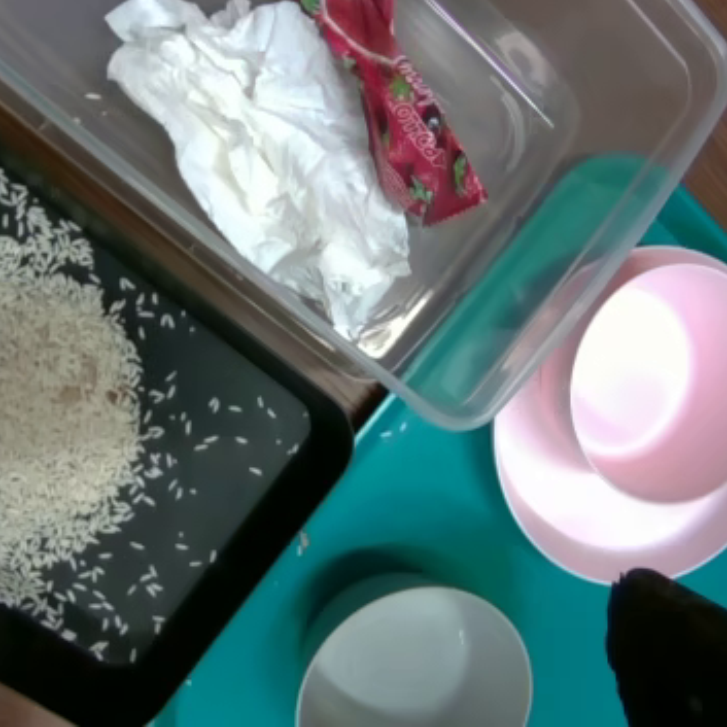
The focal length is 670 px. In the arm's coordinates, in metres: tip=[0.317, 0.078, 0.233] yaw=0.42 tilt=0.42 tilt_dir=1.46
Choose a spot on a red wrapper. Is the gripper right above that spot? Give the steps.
Red wrapper: pixel (425, 171)
Spot straight below the gripper: (182, 380)
Offset right in the picture ≈ 0.101 m
Offset up in the picture ≈ 0.096 m
Picture right, in the arm's axes = (cos(yaw), sin(yaw)) = (cos(0.42), sin(0.42)) = (0.913, 0.408)
Picture up, in the arm's axes = (-sin(yaw), cos(yaw)) = (-0.408, 0.913)
Move = offset right × picture right + offset up × picture up = 0.101 × (0.913, 0.408) + 0.096 × (-0.408, 0.913) = (0.053, 0.129) m
Goal = tip + move = (0.317, 0.078) + (0.053, 0.129) = (0.370, 0.207) m
Length of the move = √(0.053² + 0.129²) = 0.139 m
Lined up (within 0.02 m)? 0.139 ≥ 0.02, so no
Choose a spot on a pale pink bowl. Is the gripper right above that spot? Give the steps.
Pale pink bowl: pixel (676, 357)
Spot straight below the gripper: (182, 380)
Offset right in the picture ≈ 0.277 m
Offset up in the picture ≈ 0.010 m
Picture right, in the arm's axes = (cos(yaw), sin(yaw)) = (cos(0.42), sin(0.42)) = (0.913, 0.408)
Picture up, in the arm's axes = (-sin(yaw), cos(yaw)) = (-0.408, 0.913)
Move = offset right × picture right + offset up × picture up = 0.277 × (0.913, 0.408) + 0.010 × (-0.408, 0.913) = (0.249, 0.122) m
Goal = tip + move = (0.317, 0.078) + (0.249, 0.122) = (0.566, 0.200) m
Length of the move = √(0.249² + 0.122²) = 0.277 m
Lined up (within 0.02 m)? 0.277 ≥ 0.02, so no
